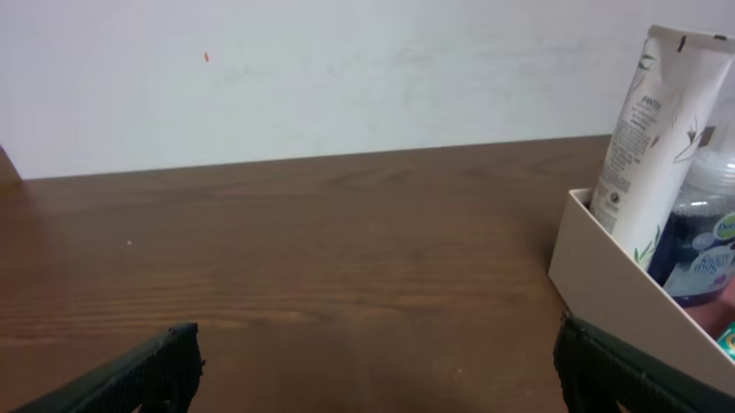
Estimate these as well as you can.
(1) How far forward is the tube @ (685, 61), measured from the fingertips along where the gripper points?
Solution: 15.4cm
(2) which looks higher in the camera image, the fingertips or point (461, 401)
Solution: the fingertips
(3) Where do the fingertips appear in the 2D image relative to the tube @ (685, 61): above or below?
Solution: below
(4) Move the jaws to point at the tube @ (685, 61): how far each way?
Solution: right 17.9cm and up 5.4cm
